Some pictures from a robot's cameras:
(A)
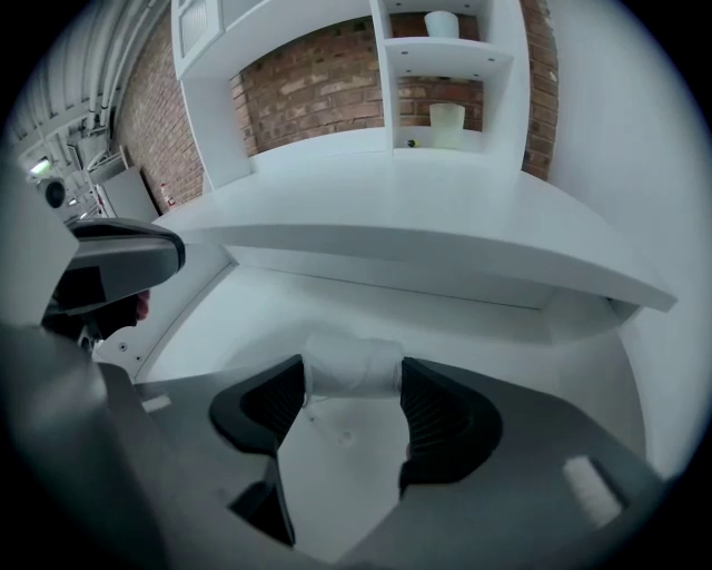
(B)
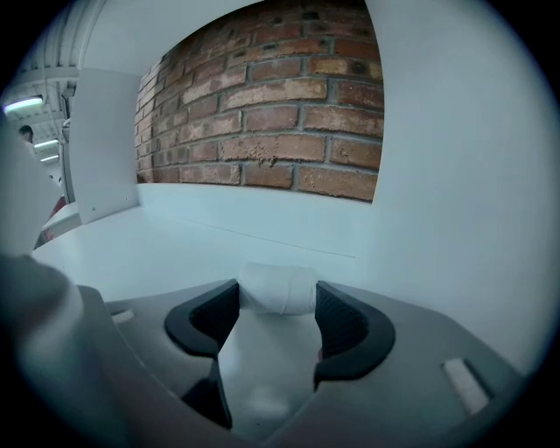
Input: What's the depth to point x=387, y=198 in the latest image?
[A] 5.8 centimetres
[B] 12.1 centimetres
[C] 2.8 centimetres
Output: [B] 12.1 centimetres
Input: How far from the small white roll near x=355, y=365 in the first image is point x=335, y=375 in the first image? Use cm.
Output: 1.3 centimetres
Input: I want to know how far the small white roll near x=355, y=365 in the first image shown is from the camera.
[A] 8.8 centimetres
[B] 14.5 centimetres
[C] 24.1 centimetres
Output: [A] 8.8 centimetres
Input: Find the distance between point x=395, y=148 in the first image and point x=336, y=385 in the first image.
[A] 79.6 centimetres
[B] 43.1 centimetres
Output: [B] 43.1 centimetres
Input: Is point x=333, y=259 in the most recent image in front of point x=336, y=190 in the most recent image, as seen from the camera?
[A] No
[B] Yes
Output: [B] Yes
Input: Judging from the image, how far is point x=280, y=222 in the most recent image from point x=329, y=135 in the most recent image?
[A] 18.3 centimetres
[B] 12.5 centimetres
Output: [A] 18.3 centimetres
